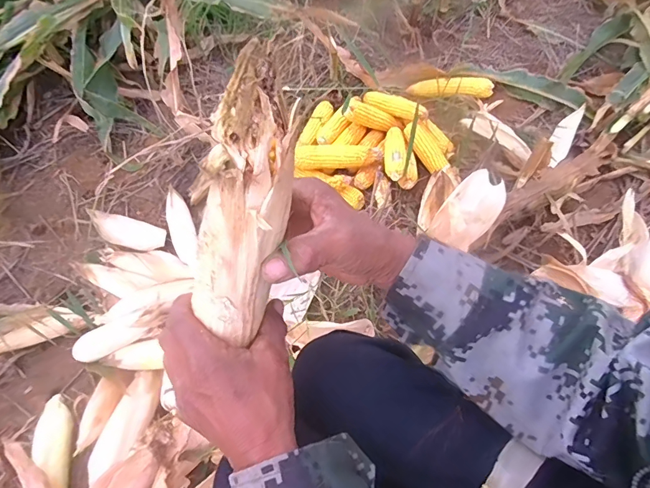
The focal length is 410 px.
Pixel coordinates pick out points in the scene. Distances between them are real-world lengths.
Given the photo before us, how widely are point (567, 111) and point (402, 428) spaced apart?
109.5 cm

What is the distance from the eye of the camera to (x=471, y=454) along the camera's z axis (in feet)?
1.292

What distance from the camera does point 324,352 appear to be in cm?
45.1

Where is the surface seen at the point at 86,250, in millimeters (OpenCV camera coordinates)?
(-587, 16, 1017)

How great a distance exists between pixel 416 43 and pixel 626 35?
1.962 ft

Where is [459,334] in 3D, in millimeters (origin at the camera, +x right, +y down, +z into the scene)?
(112, 75, 345)

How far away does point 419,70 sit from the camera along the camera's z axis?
119.4cm

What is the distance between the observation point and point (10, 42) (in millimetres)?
1109

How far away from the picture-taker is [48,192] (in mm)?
1120

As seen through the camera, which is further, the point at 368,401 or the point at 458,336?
the point at 368,401

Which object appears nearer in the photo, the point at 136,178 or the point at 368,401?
the point at 368,401

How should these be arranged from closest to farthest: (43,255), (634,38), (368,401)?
1. (368,401)
2. (43,255)
3. (634,38)

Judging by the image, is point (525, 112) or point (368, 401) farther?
point (525, 112)

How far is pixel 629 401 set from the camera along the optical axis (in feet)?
1.037

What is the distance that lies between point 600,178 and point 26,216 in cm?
150.8

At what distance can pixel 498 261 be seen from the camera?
95.6 centimetres

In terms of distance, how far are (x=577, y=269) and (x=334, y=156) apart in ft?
1.953

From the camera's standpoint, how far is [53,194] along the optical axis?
111.4cm

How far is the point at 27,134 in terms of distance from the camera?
1229mm

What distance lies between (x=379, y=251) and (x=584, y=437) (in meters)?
0.221

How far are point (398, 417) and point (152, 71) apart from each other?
1325 mm

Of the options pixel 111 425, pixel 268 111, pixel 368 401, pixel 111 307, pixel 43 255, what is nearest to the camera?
pixel 268 111

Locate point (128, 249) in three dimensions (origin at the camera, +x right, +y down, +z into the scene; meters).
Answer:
(-0.468, 0.013, 0.987)
